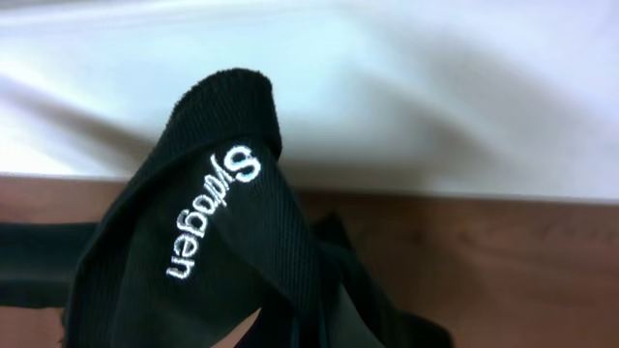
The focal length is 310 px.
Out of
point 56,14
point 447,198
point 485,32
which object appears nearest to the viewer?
point 485,32

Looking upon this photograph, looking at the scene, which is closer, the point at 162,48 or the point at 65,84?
the point at 162,48

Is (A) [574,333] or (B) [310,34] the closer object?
(B) [310,34]

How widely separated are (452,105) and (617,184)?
30.1 cm

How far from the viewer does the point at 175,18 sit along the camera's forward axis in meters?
0.33

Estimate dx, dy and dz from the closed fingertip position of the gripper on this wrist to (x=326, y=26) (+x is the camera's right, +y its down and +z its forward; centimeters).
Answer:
(2.0, -17.9, 21.3)

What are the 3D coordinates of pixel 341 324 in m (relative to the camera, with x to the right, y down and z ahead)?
(0.007, 0.030, 0.063)

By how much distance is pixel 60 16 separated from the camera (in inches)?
13.58

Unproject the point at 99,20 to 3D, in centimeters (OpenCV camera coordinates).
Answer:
(-22.7, -16.6, 34.0)

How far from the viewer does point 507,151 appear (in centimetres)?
42.2

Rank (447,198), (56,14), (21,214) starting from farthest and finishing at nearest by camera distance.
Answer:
(21,214), (447,198), (56,14)

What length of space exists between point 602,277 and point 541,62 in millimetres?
347

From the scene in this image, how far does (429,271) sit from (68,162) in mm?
725

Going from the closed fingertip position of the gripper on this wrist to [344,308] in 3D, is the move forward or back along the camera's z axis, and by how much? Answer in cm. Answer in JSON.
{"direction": "back", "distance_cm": 2.6}

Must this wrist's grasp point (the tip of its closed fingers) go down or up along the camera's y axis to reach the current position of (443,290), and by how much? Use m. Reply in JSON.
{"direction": "down", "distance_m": 0.142}

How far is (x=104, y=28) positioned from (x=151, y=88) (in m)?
0.09

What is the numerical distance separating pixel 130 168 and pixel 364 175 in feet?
1.51

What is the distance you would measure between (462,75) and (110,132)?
532 mm

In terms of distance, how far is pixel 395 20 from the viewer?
11.50 inches

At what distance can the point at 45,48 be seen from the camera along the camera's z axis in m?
0.38

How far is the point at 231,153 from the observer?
0.09 metres

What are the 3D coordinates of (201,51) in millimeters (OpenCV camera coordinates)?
(-119, -137, 355)

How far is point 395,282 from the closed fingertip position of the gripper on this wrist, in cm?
43.7

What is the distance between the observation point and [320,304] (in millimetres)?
76

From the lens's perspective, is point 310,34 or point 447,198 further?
point 447,198

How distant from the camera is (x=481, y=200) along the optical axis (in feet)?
1.74

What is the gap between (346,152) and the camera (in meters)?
0.48
